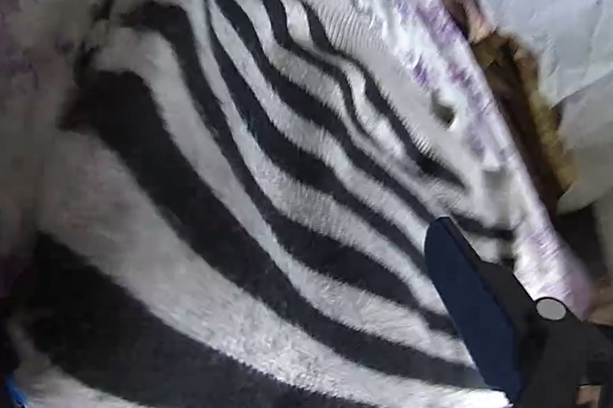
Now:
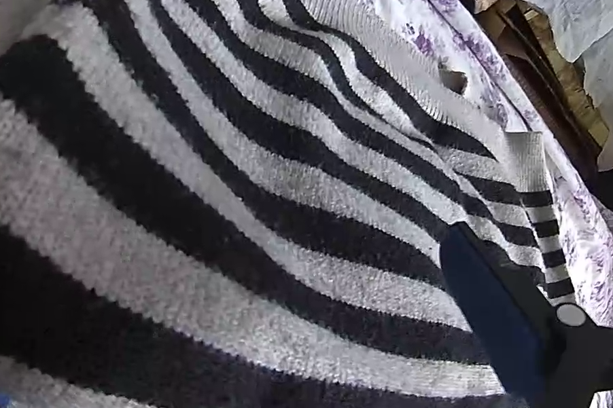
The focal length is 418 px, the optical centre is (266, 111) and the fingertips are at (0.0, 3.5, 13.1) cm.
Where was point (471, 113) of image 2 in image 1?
[454, 147]
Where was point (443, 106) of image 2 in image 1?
[431, 138]
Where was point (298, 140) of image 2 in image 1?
[313, 167]
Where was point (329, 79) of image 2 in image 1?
[342, 107]
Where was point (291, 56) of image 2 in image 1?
[313, 82]
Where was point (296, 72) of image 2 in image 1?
[316, 99]
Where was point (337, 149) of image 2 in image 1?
[343, 178]
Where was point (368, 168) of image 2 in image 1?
[367, 197]
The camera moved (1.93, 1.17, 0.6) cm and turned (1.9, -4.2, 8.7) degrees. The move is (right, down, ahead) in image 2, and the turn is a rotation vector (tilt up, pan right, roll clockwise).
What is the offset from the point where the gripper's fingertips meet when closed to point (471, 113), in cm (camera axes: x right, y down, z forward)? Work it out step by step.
Same point in image 1: (454, 147)
Lens distortion: too large to triangulate
Depth ≈ 28.4 cm
Right of the camera ≈ 15.3 cm
Down from the camera ≈ 0.1 cm
Offset = (right, down, depth) − fingertips = (15.3, 0.1, 28.4) − (0.0, 3.5, 13.1) = (15.3, -3.4, 15.3) cm
Would closing now pinch that exact spot? no
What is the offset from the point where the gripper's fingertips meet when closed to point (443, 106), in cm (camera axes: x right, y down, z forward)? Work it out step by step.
Same point in image 1: (431, 138)
Lens distortion: small
With the camera's turn undone = (431, 138) rotated by (-1.9, 4.2, -8.7) degrees = (471, 124)
Shift in x = 471 − 443 = 28 px
Pixels from centre = 471 − 266 = 205 px
Depth = (focal length × move right − pixels from centre × move ahead) ÷ shift = (418 × 1.93 − 205 × 0.6) ÷ 28 = (806.74 − 123) ÷ 28 = 683.74 ÷ 28 = 24.4 cm
Right of the camera ≈ 11.0 cm
Down from the camera ≈ -0.3 cm
Offset = (right, down, depth) − fingertips = (11.0, -0.3, 24.4) − (0.0, 3.5, 13.1) = (11.0, -3.8, 11.3) cm
Would closing now pinch that exact spot? no
